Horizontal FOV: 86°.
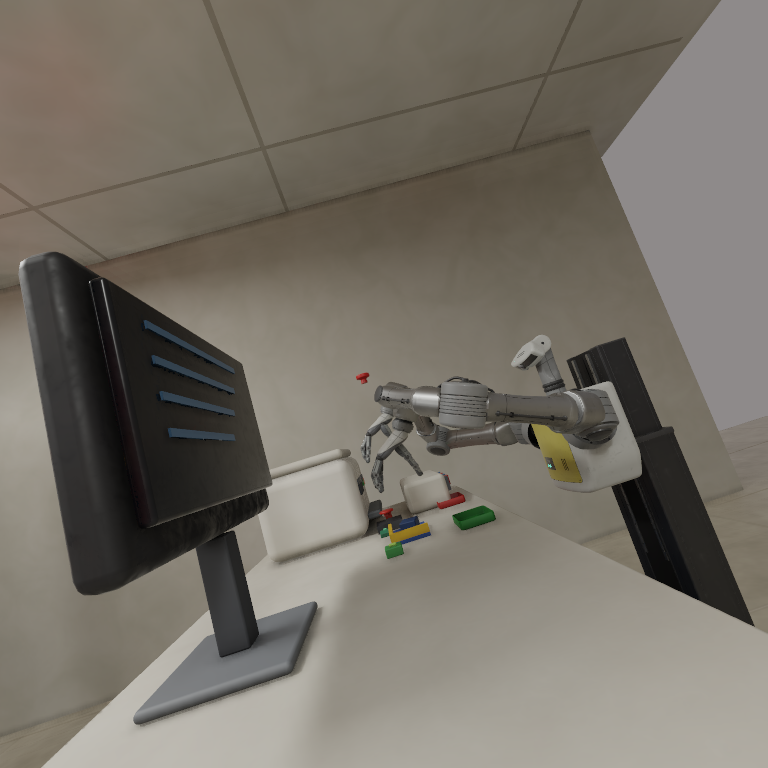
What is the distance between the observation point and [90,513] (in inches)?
19.43

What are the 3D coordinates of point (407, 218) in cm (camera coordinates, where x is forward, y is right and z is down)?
(339.8, 19.5, -137.5)

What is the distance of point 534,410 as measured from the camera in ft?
3.01

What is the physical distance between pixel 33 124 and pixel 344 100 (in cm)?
166.1

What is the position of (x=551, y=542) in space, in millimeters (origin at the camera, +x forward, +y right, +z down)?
(884, 362, 343)

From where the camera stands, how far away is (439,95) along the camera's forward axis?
8.856 ft

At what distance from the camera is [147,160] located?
2.51 metres

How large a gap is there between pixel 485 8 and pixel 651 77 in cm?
179.8

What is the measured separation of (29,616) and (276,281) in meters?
2.99

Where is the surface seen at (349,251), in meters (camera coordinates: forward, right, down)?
(3.346, -0.282, -1.084)

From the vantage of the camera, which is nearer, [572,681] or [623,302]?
[572,681]

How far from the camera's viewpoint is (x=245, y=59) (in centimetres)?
209.9

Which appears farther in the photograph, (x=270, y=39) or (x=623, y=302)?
(x=623, y=302)

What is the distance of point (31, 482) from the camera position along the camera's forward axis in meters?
3.03

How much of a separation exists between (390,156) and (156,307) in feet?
7.15

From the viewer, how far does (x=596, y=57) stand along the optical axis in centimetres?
278.7

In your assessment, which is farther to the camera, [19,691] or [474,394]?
[19,691]

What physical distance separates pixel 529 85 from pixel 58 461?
349.9cm

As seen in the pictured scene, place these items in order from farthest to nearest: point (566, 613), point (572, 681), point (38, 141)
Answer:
1. point (38, 141)
2. point (566, 613)
3. point (572, 681)

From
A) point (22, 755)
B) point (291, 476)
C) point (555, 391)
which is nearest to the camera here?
point (555, 391)

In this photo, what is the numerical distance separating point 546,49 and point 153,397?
10.599 ft

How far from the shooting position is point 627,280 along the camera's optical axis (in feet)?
10.94

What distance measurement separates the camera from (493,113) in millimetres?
3011
